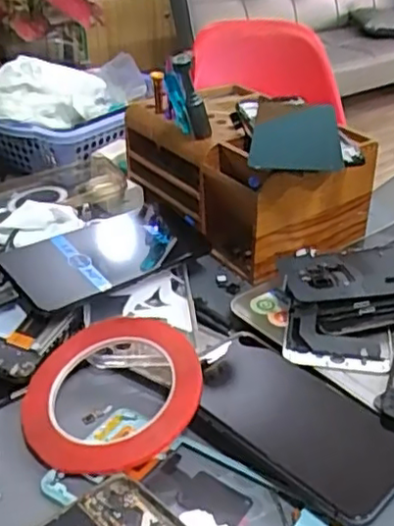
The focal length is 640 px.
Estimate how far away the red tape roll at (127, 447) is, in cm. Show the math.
Edge pixels: (23, 395), (201, 395)
Actual span ≈ 11.2 cm
Span in the image = 201 − 23 = 178 px
Depth = focal length × actual span ÷ span in the image = 640 × 11.2 ÷ 178 = 40.3 cm
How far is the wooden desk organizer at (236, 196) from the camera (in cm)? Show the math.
Edge pixels: (126, 161), (377, 161)
Actual span ≈ 23.6 cm
Span in the image = 377 − 126 = 251 px
Depth = focal length × actual span ÷ span in the image = 640 × 23.6 ÷ 251 = 60.2 cm
